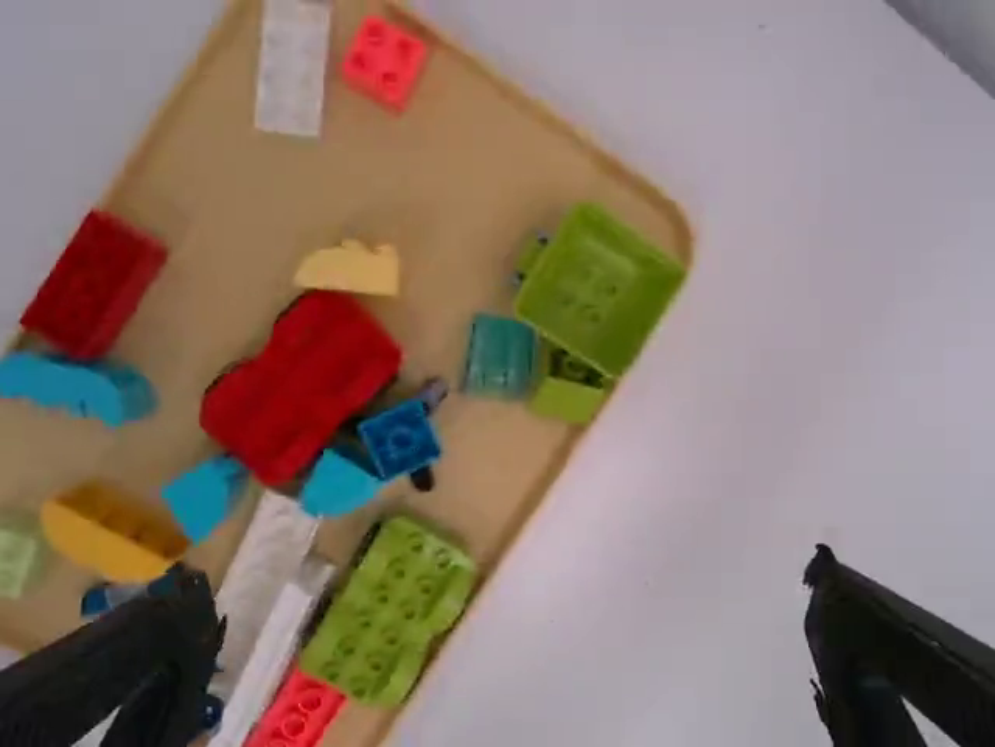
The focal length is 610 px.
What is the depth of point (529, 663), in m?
0.346
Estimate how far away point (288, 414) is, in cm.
29.1
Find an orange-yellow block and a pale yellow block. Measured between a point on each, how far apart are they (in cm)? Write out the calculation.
Orange-yellow block: at (112, 533), depth ≈ 28.3 cm
Pale yellow block: at (350, 268), depth ≈ 28.6 cm
Gap across the image ≈ 16.8 cm
Depth gap = 28.6 − 28.3 = 0.3 cm
Total distance = √(gap across the image² + depth gap²) = √(16.8² + 0.3²) = 16.8 cm
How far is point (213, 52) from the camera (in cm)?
29.7
